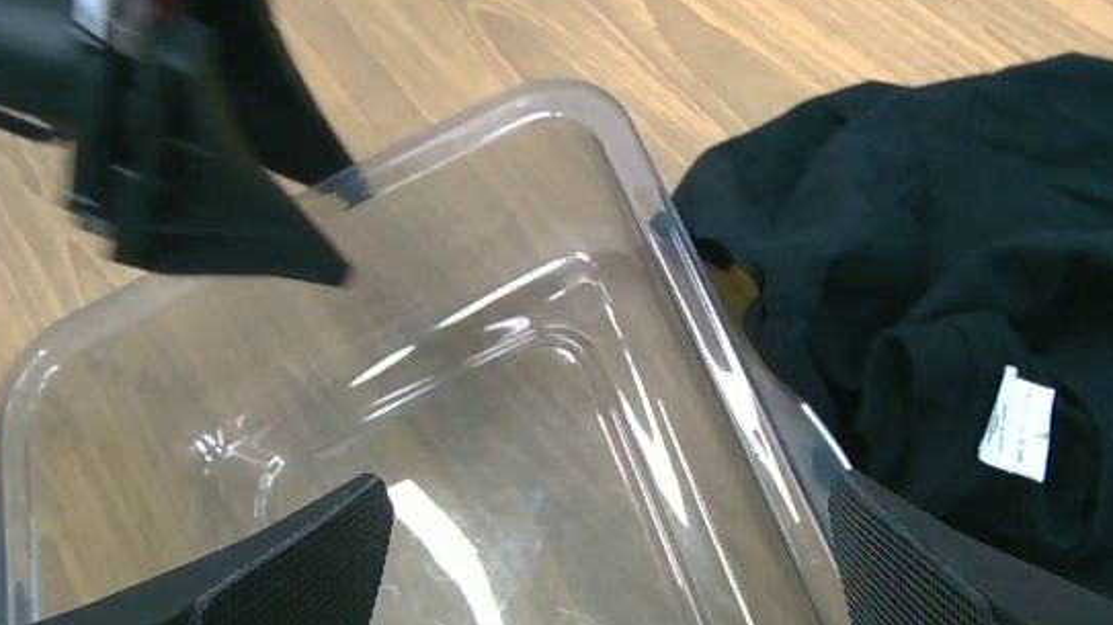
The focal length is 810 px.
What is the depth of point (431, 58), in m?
0.47
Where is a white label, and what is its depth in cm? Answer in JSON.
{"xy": [1015, 423], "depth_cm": 22.3}
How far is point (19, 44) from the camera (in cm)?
23.0
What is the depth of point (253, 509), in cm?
39.3
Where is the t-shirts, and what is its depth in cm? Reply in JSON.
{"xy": [1062, 281], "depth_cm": 25.4}
